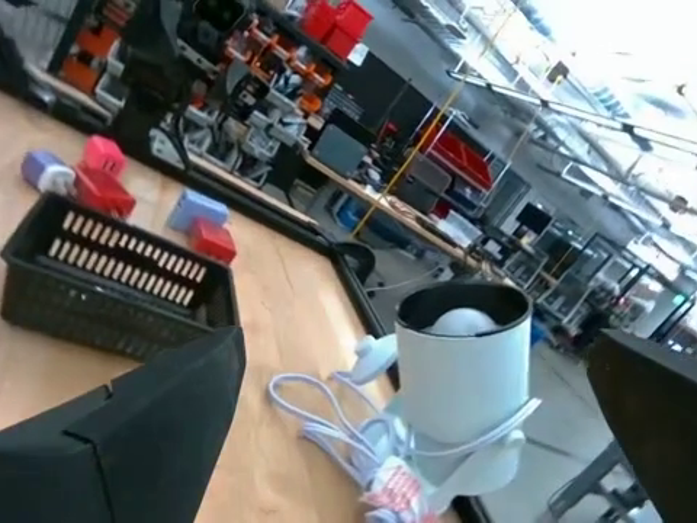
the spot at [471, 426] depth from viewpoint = 34.6 cm.
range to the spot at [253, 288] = 56.0 cm.
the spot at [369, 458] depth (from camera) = 36.1 cm.
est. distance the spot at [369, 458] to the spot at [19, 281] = 26.6 cm.
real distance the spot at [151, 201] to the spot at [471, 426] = 46.3 cm.
